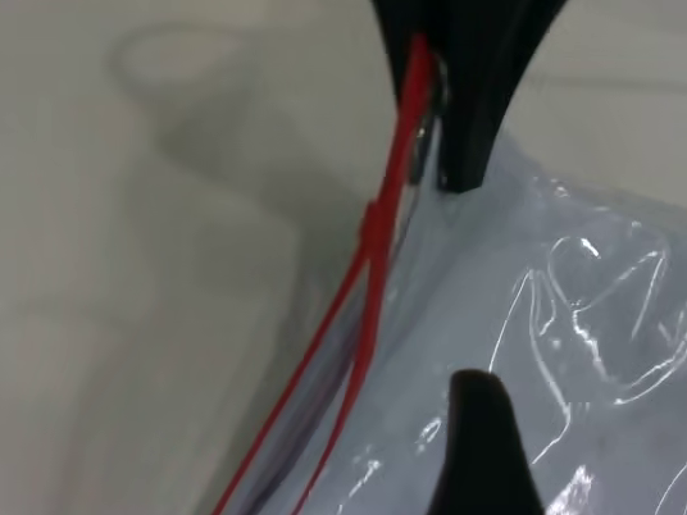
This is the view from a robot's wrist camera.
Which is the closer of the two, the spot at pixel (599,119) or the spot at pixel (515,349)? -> the spot at pixel (515,349)
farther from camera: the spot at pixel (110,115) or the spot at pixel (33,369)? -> the spot at pixel (110,115)
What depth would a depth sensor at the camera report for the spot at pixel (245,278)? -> approx. 32.5 cm
